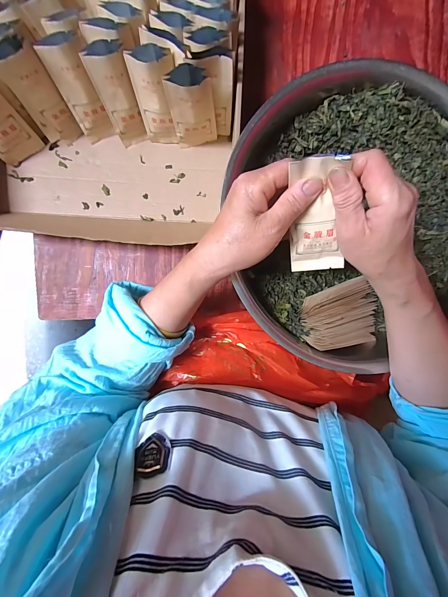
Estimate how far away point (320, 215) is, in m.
0.26
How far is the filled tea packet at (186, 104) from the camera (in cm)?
33.5
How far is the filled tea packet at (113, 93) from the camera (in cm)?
33.3
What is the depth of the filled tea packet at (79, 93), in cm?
32.9
